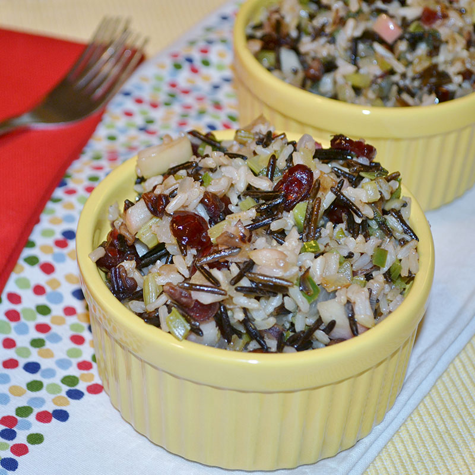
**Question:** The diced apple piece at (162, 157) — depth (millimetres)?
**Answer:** 347 mm

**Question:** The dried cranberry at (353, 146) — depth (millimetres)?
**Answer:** 348 mm

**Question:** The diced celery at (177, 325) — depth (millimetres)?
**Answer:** 301 mm

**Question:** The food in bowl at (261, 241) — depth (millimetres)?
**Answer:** 316 mm

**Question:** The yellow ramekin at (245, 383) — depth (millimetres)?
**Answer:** 295 mm

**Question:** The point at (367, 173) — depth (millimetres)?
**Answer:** 338 mm

